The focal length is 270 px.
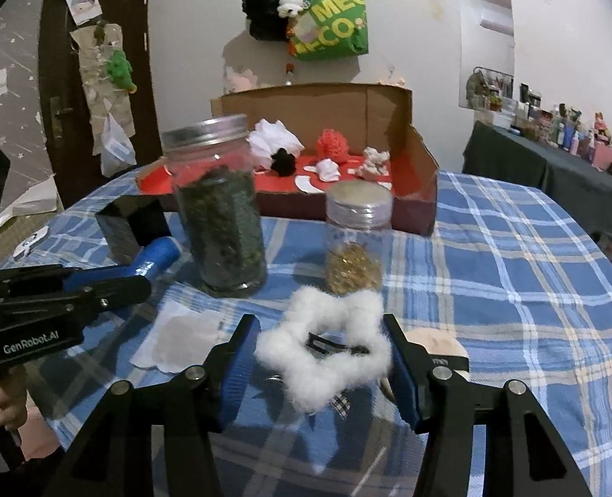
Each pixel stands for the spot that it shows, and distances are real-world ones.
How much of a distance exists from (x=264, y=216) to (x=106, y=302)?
0.180m

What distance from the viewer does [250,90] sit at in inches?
17.20

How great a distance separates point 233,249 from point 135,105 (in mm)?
1664

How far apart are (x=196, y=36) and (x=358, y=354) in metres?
1.699

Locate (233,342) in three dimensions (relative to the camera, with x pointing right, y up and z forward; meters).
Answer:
(-0.027, -0.035, 0.094)

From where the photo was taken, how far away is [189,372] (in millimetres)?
74

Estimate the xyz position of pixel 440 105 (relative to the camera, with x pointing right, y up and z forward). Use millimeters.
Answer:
(628, 679, 1018)

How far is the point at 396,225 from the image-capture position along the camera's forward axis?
0.821 ft

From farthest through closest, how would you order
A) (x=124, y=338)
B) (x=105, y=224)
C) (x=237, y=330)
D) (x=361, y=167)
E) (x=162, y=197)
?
(x=361, y=167) > (x=162, y=197) > (x=105, y=224) > (x=124, y=338) > (x=237, y=330)

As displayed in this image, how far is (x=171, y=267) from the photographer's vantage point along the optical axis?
23.3 centimetres

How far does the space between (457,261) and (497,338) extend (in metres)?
0.087

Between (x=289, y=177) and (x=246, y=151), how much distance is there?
0.241m

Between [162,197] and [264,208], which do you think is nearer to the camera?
[264,208]

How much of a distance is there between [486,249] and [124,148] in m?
1.487

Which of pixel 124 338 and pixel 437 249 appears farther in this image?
pixel 437 249

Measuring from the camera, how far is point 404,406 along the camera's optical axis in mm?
71

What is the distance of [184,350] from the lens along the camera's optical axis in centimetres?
14.7

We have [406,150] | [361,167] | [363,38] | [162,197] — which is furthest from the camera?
[363,38]

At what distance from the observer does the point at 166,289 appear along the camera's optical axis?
202 millimetres

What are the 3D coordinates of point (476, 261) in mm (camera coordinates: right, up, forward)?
(156, -11, 209)

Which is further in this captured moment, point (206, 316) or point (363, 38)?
point (363, 38)

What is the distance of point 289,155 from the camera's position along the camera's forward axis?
0.381m

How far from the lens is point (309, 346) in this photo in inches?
4.44
